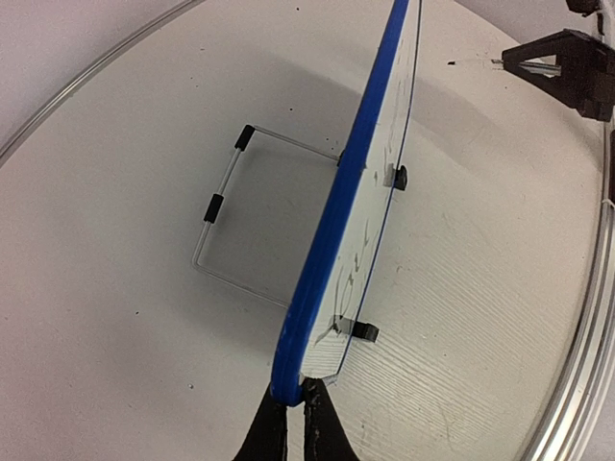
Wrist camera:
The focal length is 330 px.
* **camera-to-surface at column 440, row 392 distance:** 25.9 centimeters
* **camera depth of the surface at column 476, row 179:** 34.4 centimeters
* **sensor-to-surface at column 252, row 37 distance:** 40.1 centimeters
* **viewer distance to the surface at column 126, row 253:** 28.4 centimeters
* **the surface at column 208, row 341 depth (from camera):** 26.3 centimeters
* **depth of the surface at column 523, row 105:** 40.4 centimeters
